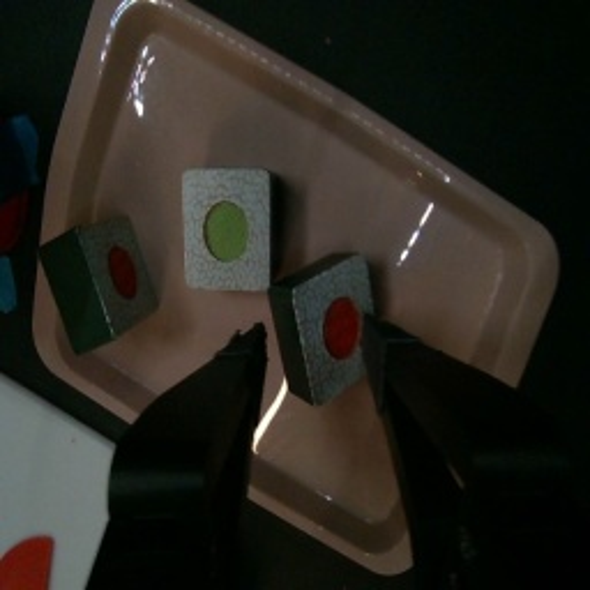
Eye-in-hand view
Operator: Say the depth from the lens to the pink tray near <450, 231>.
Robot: 15.8 cm
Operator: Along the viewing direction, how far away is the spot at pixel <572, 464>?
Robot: 17.6 cm
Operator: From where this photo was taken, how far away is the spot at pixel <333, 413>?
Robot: 18.2 cm
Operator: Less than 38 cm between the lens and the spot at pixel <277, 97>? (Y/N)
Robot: Y
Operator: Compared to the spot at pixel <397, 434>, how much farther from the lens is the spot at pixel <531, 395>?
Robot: 5.6 cm
